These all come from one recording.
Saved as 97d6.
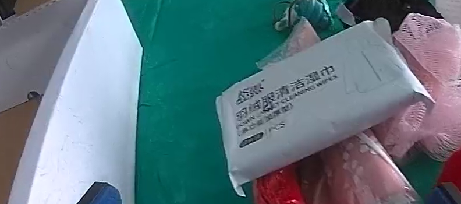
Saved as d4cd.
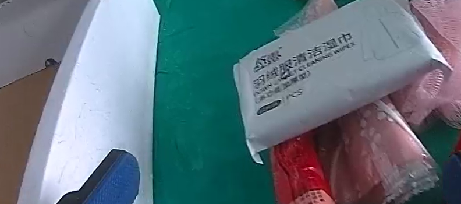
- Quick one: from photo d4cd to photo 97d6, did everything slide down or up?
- Down.
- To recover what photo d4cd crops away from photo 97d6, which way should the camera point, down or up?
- Up.
